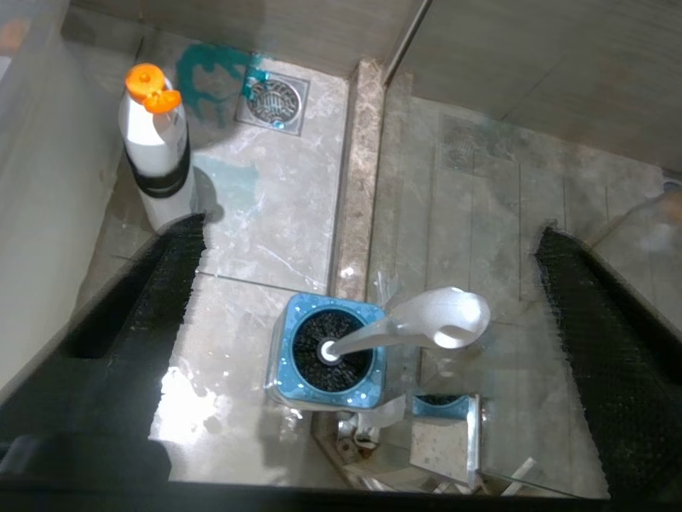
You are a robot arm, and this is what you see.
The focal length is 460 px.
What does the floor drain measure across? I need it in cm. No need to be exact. 9 cm or so.
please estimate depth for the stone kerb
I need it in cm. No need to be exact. Maybe 65 cm.
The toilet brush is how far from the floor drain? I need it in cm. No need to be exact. 59 cm or so.
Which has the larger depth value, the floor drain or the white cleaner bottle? The floor drain lies farther out.
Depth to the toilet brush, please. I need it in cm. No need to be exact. That's 19 cm.
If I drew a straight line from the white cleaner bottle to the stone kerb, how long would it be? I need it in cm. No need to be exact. Just about 32 cm.
